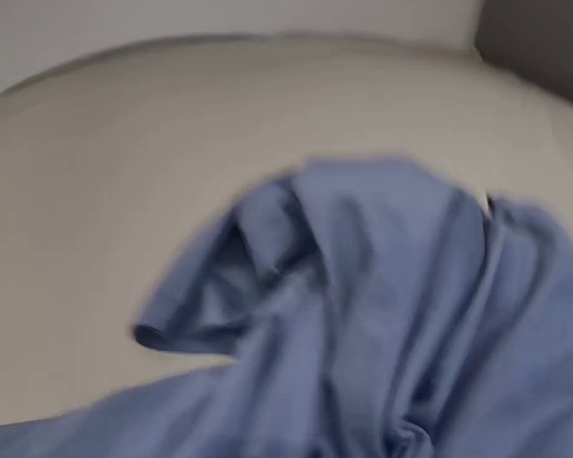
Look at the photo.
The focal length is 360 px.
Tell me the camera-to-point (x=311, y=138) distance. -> Approximately 39.3cm.
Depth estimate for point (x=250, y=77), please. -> Approximately 57.6cm.
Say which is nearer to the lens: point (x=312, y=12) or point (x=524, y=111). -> Point (x=524, y=111).
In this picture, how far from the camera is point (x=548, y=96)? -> Approximately 86.8cm.
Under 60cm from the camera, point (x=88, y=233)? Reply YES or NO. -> YES.
